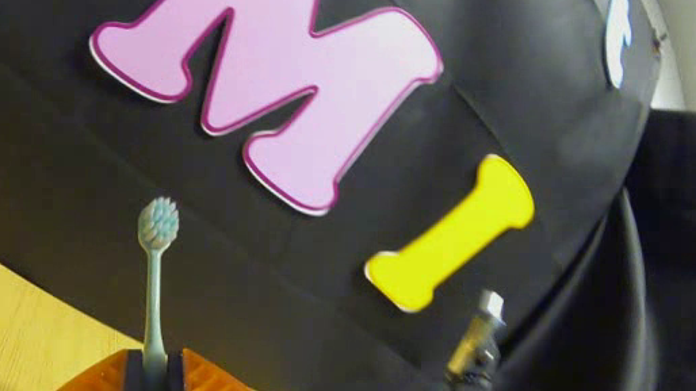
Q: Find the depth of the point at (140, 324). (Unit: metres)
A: 0.565 metres, roughly.
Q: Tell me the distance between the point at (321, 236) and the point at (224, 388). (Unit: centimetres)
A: About 48.6 centimetres apart.
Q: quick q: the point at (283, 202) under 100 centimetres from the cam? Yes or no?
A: yes
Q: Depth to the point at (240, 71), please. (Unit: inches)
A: That's 17.7 inches.
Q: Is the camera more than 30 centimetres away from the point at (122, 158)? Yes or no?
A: yes
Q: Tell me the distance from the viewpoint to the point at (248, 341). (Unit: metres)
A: 0.638 metres.
